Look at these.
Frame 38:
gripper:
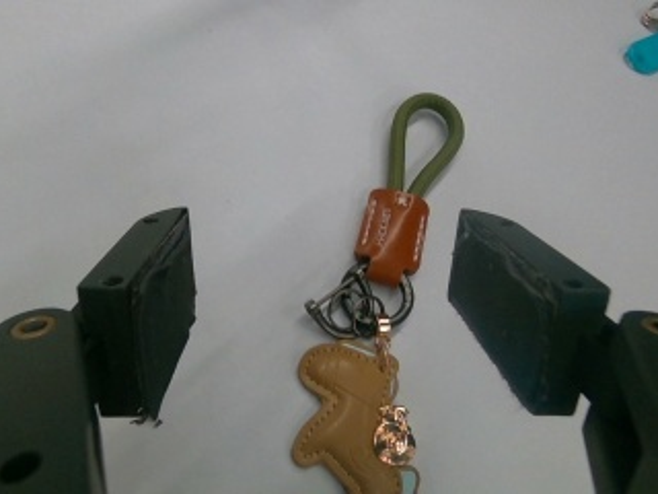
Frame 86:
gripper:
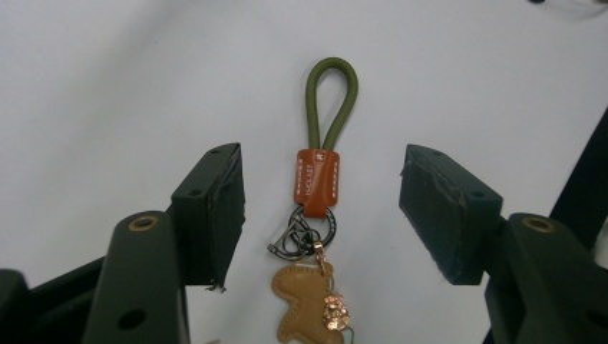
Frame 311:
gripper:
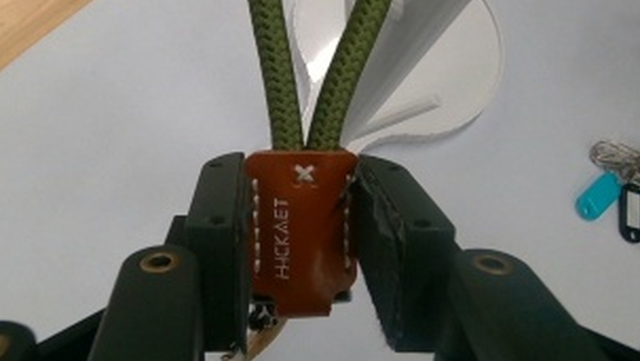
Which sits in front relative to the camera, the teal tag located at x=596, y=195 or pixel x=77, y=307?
Pixel x=77, y=307.

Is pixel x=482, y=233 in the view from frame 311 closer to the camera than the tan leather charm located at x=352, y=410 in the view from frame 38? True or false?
False.

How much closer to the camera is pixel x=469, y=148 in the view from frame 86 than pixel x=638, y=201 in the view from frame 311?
17.1 cm.

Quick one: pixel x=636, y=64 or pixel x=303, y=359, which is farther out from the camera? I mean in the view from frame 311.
Pixel x=636, y=64.

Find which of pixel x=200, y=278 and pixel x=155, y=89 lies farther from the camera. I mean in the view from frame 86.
Pixel x=155, y=89.

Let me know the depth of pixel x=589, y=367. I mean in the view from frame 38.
7.7 cm.

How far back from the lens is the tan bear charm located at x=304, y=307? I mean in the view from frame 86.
17.2 cm.

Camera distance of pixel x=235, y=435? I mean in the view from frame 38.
14.2 cm.

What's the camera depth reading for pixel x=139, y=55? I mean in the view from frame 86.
19.7 cm.

